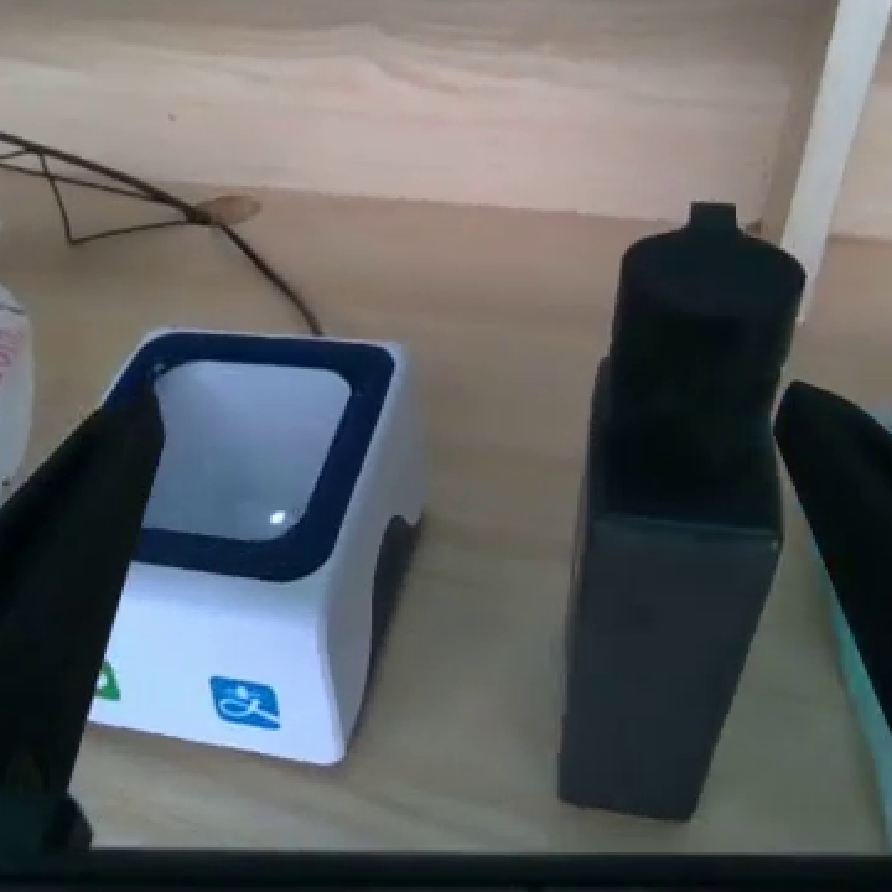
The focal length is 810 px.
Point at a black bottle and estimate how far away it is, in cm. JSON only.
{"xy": [680, 509], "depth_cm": 14.5}
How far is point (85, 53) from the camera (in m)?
0.508
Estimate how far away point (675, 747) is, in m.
0.186
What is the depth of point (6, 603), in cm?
8.4
